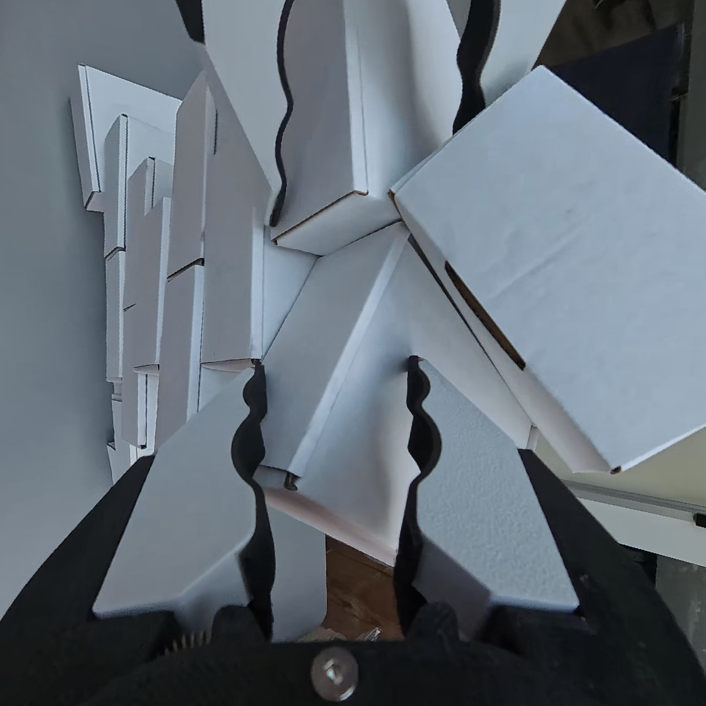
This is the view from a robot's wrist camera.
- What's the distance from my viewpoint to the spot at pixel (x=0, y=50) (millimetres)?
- Depth: 370 millimetres.
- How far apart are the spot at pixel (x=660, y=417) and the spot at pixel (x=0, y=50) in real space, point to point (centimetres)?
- Estimated: 54.3 centimetres.
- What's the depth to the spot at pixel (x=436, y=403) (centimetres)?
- It's 10.7 centimetres away.
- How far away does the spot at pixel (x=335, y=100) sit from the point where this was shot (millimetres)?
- 141 millimetres from the camera.
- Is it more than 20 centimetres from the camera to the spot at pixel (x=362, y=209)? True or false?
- False.
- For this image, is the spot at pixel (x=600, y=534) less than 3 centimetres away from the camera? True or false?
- False.
